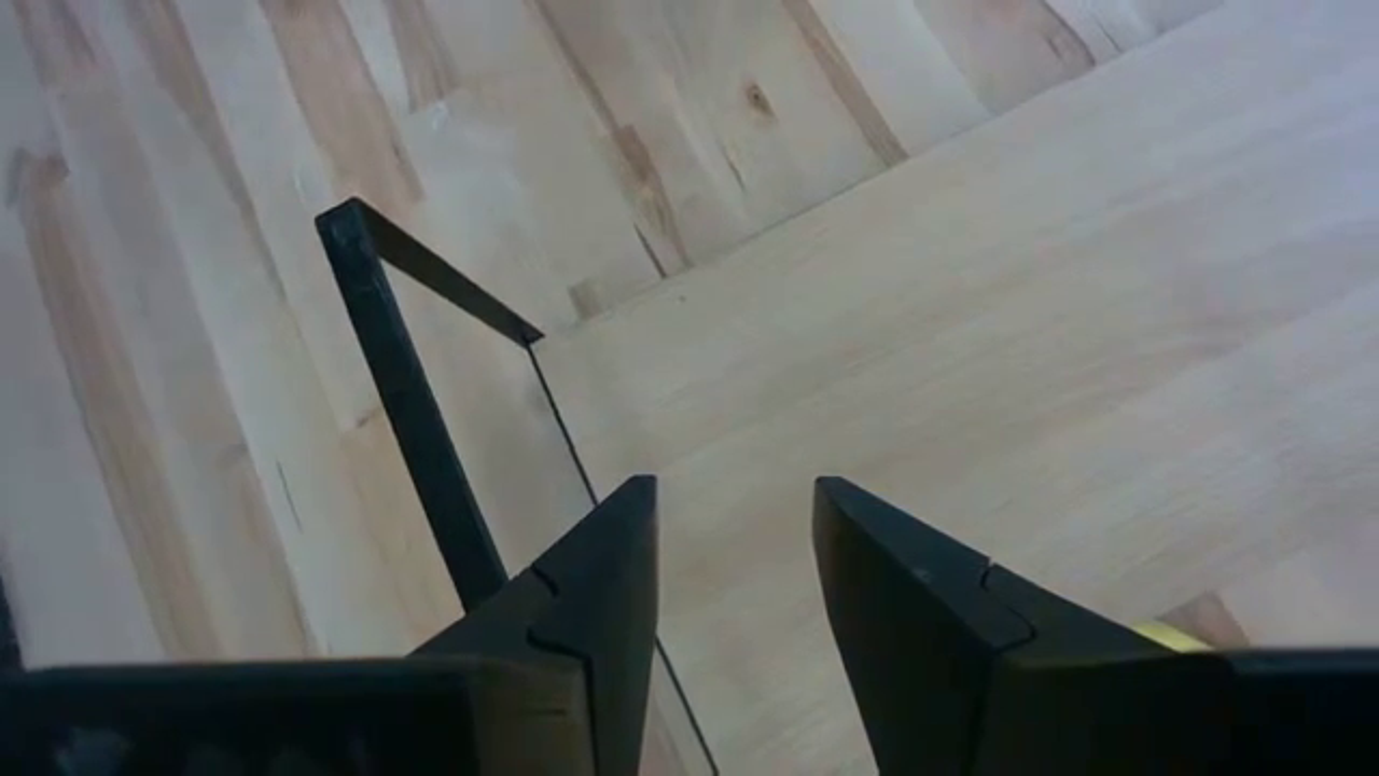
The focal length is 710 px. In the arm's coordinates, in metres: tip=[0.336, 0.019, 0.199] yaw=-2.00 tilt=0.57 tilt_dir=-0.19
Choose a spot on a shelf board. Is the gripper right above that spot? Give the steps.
Shelf board: at (1035, 369)
Spot straight below the gripper: (777, 515)
Gap right in the picture ≈ 0.100 m
Gap up in the picture ≈ 0.057 m
Picture right, in the arm's axes = (cos(yaw), sin(yaw)) = (cos(-2.00), sin(-2.00)) = (-0.416, -0.909)
Picture up, in the arm's axes = (-sin(yaw), cos(yaw)) = (0.909, -0.416)
Move = gap right × picture right + gap up × picture up = 0.100 × (-0.416, -0.909) + 0.057 × (0.909, -0.416) = (0.010, -0.115) m
Target = tip + move = (0.336, 0.019) + (0.010, -0.115) = (0.346, -0.096) m
Distance to move = √(0.010² + (-0.115)²) = 0.115 m
Lined up (within 0.02 m)? 0.115 ≥ 0.02, so no
